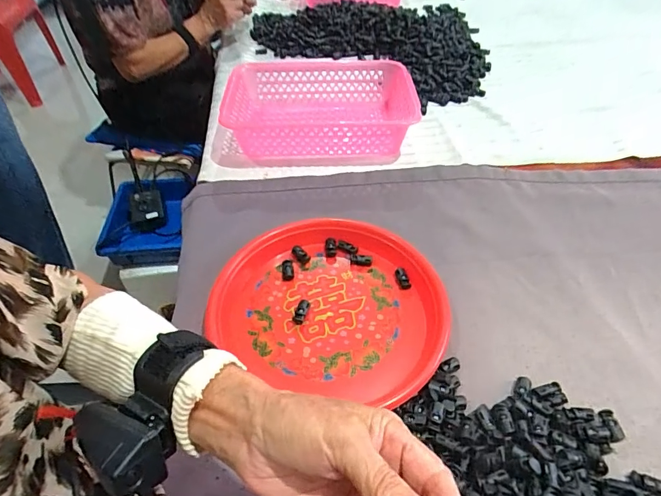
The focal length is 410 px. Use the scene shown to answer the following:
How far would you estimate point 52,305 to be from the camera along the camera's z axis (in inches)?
11.53

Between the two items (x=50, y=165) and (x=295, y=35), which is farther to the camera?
(x=50, y=165)

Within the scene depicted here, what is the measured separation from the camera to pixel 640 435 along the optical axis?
0.384m

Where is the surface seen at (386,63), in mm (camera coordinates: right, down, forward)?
(102, -335, 755)

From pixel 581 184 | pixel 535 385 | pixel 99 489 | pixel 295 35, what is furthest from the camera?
pixel 295 35

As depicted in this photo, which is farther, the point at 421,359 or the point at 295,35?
the point at 295,35

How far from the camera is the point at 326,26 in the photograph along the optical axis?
1001mm

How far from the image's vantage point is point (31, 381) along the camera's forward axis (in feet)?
0.918

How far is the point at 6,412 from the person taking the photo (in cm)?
26.0

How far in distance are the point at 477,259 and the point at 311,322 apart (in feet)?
0.757

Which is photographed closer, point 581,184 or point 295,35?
point 581,184

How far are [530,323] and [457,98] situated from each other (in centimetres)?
52.4

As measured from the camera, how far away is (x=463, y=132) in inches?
29.42

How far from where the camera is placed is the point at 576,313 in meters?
0.475

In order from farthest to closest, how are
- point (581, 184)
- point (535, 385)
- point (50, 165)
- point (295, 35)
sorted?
point (50, 165) > point (295, 35) > point (581, 184) > point (535, 385)

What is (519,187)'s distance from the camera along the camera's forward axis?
636 mm

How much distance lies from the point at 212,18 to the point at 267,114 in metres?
0.354

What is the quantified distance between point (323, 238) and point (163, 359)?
31.2cm

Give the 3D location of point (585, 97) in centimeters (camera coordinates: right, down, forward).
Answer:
(50.0, -29.4, 81.1)

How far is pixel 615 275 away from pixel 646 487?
25.1 cm

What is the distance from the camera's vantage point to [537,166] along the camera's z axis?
0.671 metres

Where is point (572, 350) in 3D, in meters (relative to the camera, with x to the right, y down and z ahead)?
(0.259, 0.109, 0.443)

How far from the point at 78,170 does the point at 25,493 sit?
215.3 centimetres
